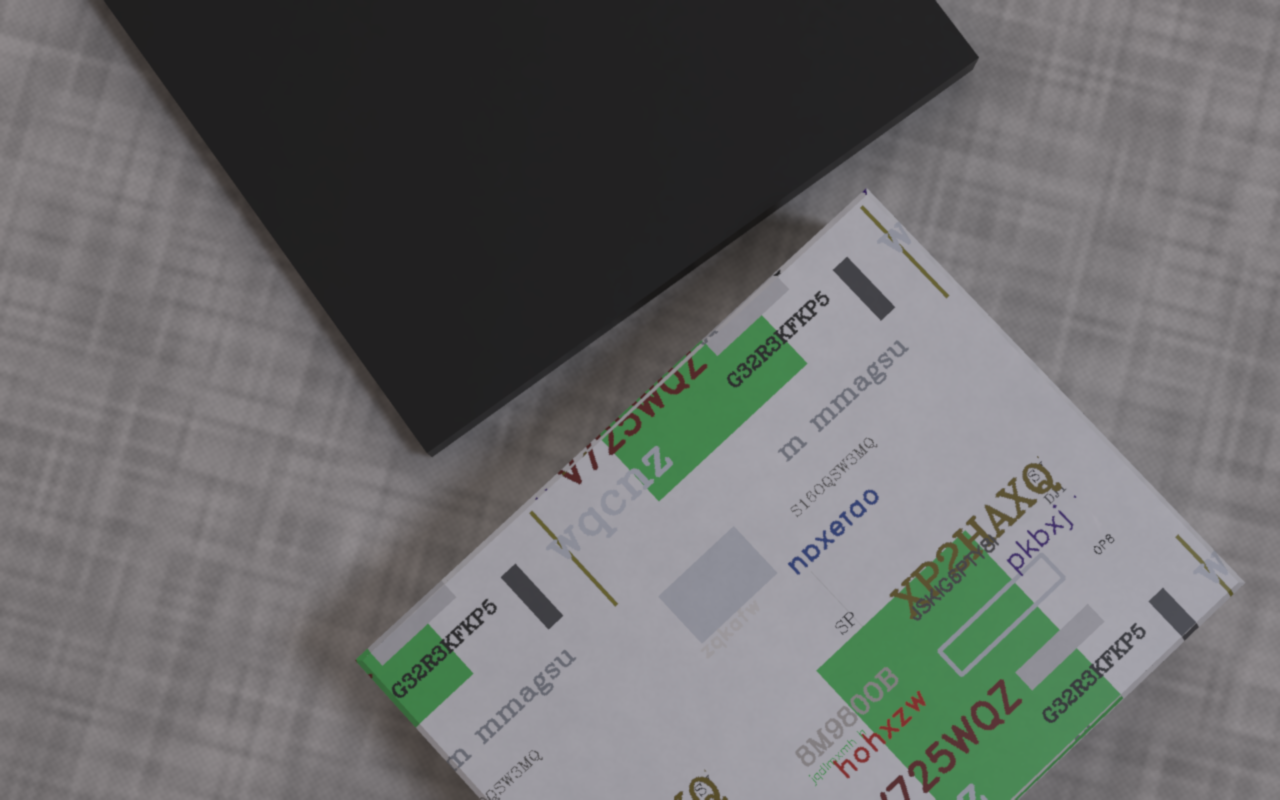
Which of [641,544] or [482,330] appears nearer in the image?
[641,544]

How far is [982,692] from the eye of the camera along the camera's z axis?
0.28m

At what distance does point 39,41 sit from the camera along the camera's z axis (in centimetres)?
32.6

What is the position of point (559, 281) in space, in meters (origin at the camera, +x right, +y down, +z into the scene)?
(-0.012, -0.017, 0.314)

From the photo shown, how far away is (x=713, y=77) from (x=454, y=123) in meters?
0.04

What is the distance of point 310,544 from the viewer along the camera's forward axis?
31.7 centimetres

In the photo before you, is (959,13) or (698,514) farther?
(959,13)

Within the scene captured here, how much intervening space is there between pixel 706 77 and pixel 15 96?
0.10m

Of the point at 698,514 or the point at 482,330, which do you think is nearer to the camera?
the point at 698,514

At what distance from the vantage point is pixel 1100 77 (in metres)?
0.32

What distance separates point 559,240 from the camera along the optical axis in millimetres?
315

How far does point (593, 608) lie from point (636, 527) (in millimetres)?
12

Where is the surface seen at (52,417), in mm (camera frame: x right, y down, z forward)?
(-87, 3, 320)

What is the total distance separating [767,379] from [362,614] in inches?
2.84

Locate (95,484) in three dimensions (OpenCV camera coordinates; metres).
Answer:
(-0.080, 0.012, 0.319)

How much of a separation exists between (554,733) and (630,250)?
73 millimetres

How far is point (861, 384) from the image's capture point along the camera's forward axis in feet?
0.94

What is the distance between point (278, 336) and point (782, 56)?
0.09 metres

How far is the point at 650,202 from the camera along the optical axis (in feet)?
1.03

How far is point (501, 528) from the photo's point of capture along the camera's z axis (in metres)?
0.29

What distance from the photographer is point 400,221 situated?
1.035 feet
